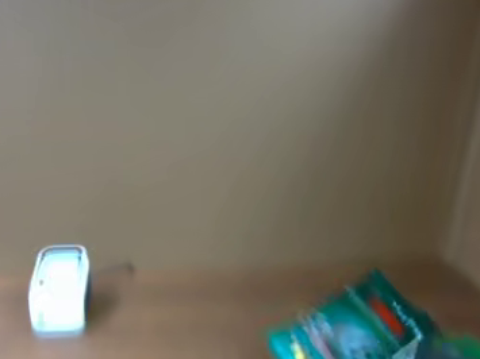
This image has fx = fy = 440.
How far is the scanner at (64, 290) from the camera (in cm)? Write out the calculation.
Real span ≈ 10.0 cm
Opposite edges: (29, 290), (88, 290)
Apparent span = 88 - 29 = 59 px
Distance = focal length · real span / apparent span = 440 · 10.0 / 59 = 74.6 cm
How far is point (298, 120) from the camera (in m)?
0.813
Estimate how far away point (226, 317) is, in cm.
75.9
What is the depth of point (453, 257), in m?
0.910
